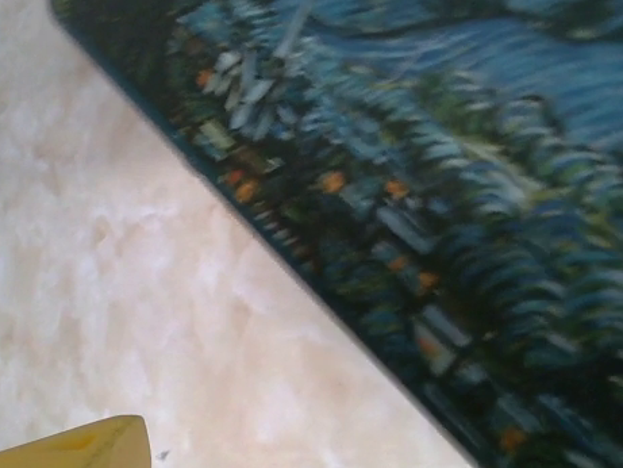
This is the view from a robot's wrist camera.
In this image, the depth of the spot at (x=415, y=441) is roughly 141mm.
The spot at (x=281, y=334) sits 176mm from the camera.
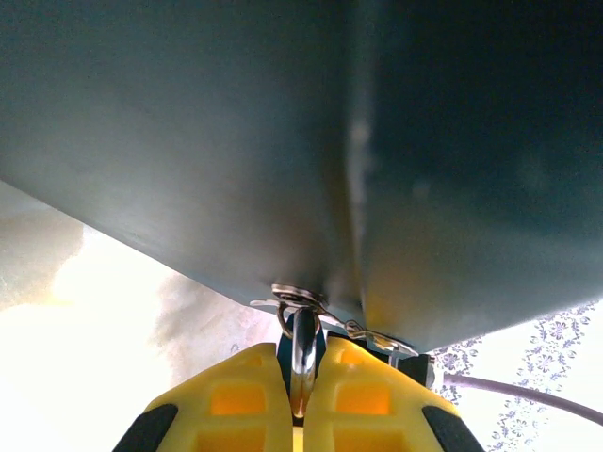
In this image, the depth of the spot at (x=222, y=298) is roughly 186mm.
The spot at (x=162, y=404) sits 63mm from the camera.
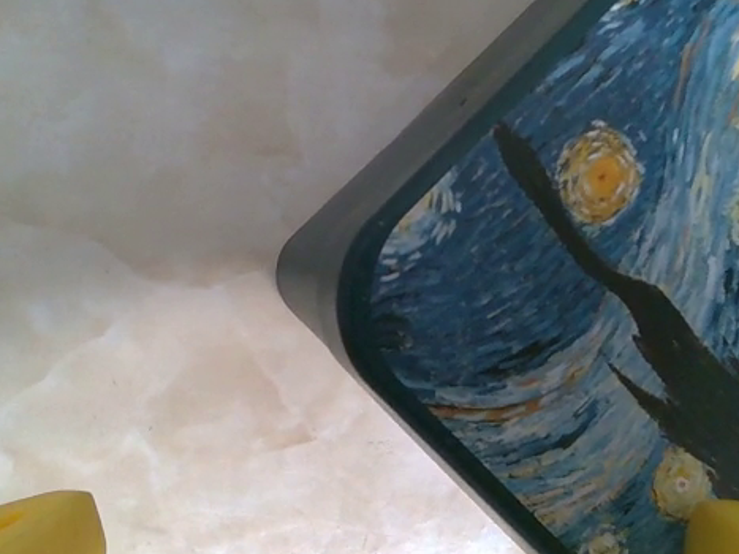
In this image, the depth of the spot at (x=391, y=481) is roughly 155mm.
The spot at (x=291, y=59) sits 144mm from the camera.
